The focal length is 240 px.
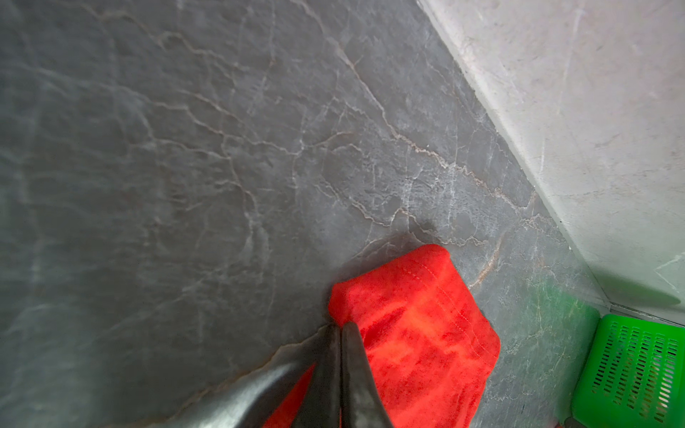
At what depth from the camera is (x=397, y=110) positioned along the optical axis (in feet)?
0.335

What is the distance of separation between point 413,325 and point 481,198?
0.285 ft

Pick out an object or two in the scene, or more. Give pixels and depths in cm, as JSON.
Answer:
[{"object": "red sleeve", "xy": [415, 334], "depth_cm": 11.1}]

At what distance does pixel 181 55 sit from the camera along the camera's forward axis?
60mm

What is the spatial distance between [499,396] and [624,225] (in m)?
0.217

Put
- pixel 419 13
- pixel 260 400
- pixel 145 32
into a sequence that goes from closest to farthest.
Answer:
pixel 145 32, pixel 260 400, pixel 419 13

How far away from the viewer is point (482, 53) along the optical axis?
140mm

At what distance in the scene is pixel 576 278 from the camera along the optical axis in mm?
309

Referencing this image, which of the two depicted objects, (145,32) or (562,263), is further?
(562,263)

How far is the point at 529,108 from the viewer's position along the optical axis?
16.4 centimetres

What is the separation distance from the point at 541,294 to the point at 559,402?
226 millimetres

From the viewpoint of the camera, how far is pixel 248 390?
0.080m

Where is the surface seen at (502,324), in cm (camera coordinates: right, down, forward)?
(12.8, 8.9, 19.1)

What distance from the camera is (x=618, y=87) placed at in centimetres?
13.0

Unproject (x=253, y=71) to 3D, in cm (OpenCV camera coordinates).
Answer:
(-2.6, -3.6, 7.0)

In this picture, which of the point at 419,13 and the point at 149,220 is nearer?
the point at 149,220

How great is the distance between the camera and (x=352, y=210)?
9.5 centimetres
